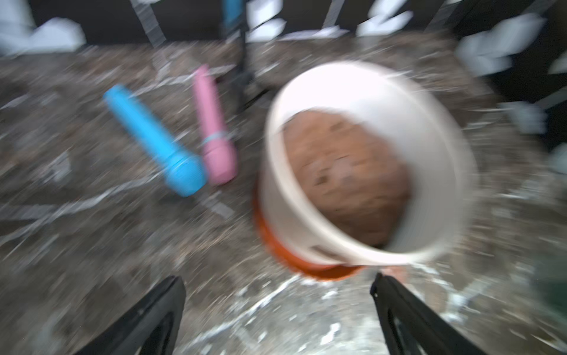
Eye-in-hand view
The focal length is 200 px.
**Gripper needs to go left or right to reach the blue toy microphone @ [182, 164]?**
left

**You're trying to reach the pink microphone @ [219, 151]. Move left or right?**
left

**How far should I advance the hand so its fingertips are level with the pink microphone @ [219, 151]? No need to be exact. Spell it out.**
twenty-three centimetres

